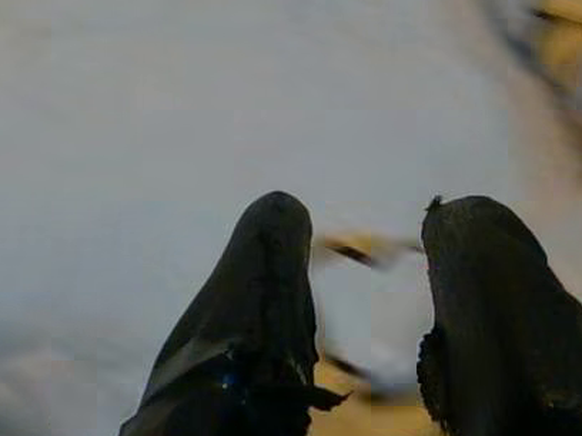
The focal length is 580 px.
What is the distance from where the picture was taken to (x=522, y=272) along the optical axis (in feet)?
0.241

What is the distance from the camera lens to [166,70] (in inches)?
14.57

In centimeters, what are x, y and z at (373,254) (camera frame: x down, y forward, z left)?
(1.6, 26.3, -3.7)

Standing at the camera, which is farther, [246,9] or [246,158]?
[246,9]

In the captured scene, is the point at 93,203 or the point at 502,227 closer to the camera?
the point at 502,227

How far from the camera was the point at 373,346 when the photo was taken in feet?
0.776

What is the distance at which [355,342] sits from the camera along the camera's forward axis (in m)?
0.238

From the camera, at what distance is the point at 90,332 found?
11.35 inches

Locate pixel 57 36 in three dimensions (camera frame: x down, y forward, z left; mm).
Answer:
(-124, 396, 159)

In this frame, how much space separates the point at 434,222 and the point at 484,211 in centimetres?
1.0

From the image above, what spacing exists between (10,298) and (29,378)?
0.133 ft

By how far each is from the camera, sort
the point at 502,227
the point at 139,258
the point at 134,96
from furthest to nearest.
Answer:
the point at 134,96 → the point at 139,258 → the point at 502,227

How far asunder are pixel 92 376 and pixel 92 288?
42mm

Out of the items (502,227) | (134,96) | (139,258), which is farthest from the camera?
(134,96)

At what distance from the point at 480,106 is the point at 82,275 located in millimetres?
240

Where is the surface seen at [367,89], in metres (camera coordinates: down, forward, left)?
(-0.079, 0.351, -0.046)

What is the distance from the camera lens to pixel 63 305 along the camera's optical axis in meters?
0.294

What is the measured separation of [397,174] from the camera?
30.8cm

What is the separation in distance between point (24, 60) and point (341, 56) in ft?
0.678

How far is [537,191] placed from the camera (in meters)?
0.297

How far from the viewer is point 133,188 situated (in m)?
0.317

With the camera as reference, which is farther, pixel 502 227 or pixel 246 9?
pixel 246 9

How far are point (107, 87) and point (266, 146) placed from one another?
0.113m
